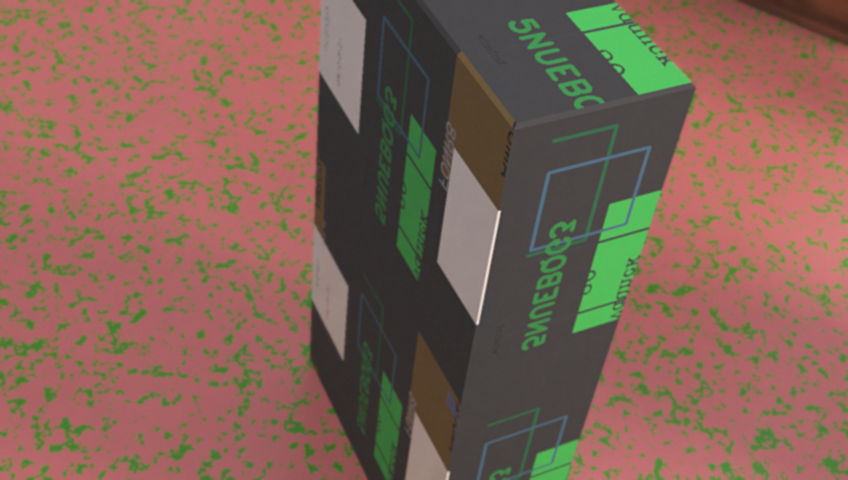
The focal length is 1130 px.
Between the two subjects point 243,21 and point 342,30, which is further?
point 243,21

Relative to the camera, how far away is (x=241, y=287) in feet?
1.30

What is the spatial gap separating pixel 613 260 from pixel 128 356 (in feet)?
0.63

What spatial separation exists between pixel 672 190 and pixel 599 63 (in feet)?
0.82

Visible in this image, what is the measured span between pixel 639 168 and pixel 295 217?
22.1 centimetres

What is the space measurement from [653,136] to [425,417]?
10.1cm

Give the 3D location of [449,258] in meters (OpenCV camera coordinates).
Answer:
(0.005, 0.004, 0.241)

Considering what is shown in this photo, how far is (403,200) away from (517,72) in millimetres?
58

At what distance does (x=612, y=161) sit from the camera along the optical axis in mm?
217

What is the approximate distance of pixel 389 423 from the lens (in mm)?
311

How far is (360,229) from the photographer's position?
29.2cm

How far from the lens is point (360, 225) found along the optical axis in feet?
0.96

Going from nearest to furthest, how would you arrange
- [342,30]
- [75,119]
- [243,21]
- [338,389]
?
[342,30] < [338,389] < [75,119] < [243,21]

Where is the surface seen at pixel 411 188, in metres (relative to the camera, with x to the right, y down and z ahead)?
(-0.003, -0.011, 0.252)

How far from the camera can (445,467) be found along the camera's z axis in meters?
0.28

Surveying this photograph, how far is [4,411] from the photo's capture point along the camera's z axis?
352 mm

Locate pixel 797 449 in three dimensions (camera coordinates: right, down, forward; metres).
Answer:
(0.122, 0.069, 0.370)

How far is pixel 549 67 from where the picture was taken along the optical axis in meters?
0.21

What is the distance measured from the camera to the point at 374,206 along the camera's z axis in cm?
27.8

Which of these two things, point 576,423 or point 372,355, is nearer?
point 576,423

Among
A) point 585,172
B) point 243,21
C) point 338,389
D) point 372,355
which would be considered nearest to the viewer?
point 585,172

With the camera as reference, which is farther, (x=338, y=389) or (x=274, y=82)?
(x=274, y=82)

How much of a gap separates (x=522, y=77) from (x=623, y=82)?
19 mm
